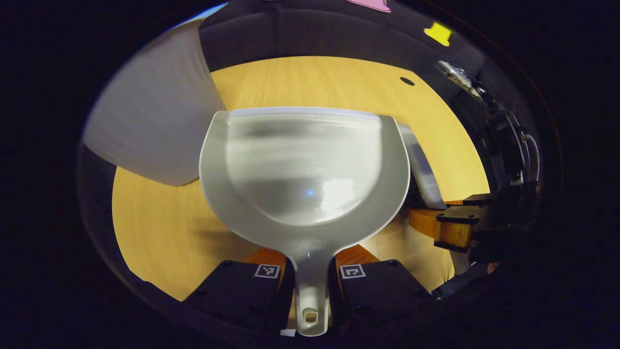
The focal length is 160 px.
[INFO] depth at the spot at pixel (340, 261): 0.088 meters
[INFO] depth at the spot at pixel (379, 264): 0.072 meters
[INFO] depth at the spot at pixel (278, 274): 0.068 meters
[INFO] depth at the spot at pixel (236, 259): 0.142 meters
[INFO] depth at the spot at pixel (394, 255): 0.149 meters
[INFO] depth at the spot at pixel (270, 288): 0.055 meters
